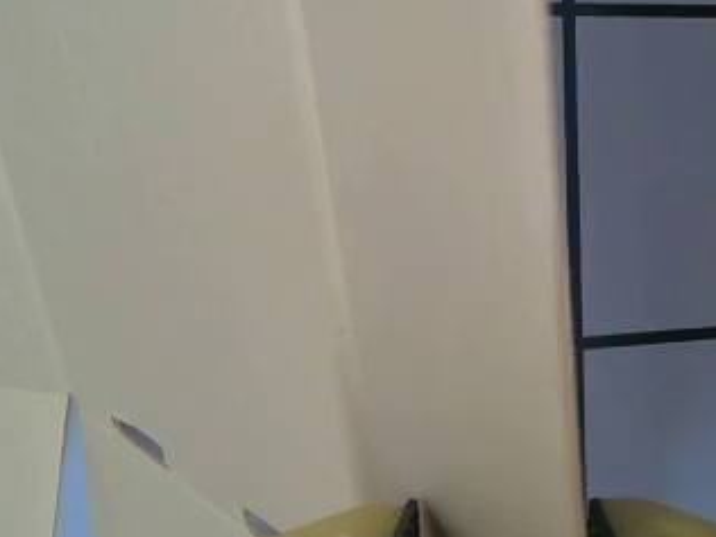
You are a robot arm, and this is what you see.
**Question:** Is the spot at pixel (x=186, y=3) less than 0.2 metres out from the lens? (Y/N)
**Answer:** Y.

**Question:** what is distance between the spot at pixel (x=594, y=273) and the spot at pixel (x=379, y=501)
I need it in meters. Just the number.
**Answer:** 0.180

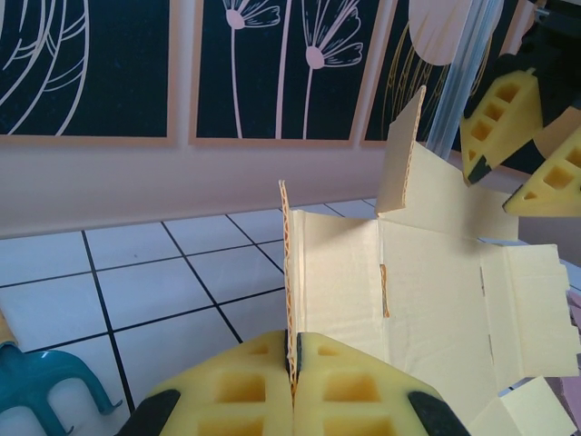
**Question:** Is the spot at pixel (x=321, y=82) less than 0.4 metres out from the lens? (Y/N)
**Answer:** N.

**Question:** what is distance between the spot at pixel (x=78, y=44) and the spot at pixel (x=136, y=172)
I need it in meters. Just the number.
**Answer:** 0.165

